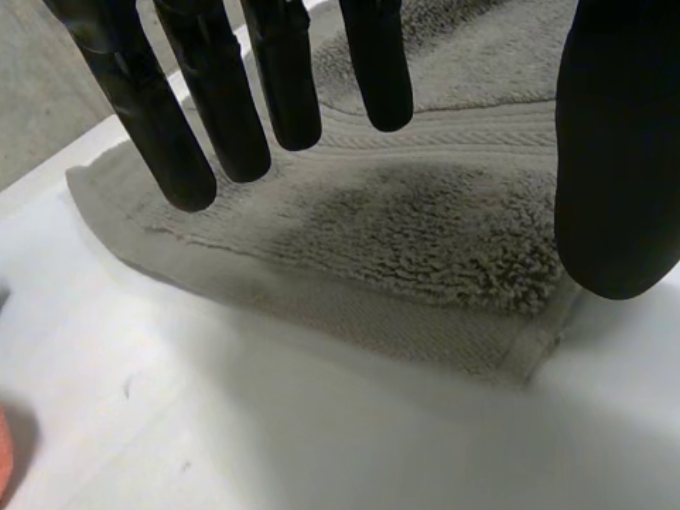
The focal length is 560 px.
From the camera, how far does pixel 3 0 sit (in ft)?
1.86

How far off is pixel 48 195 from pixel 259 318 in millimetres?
343

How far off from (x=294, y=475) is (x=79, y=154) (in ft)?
1.61

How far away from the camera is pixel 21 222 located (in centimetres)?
41.0

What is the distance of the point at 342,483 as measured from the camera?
0.12 metres

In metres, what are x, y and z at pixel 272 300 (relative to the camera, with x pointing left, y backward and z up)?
(0.021, -0.177, -0.014)

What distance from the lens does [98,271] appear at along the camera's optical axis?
0.27 meters

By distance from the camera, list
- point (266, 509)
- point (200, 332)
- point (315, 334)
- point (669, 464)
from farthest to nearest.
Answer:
point (200, 332) → point (315, 334) → point (266, 509) → point (669, 464)

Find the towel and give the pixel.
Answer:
(410, 236)

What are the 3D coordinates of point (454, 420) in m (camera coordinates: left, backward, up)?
(-0.025, -0.118, -0.036)

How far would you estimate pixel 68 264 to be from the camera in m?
0.29

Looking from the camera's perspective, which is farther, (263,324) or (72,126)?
(72,126)

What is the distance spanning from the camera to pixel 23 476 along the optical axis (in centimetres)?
16.6

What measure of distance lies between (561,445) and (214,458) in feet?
0.27

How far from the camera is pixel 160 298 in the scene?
0.21 meters

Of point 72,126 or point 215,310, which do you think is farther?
point 72,126

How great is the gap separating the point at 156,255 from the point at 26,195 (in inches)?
12.98

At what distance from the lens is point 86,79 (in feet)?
2.04
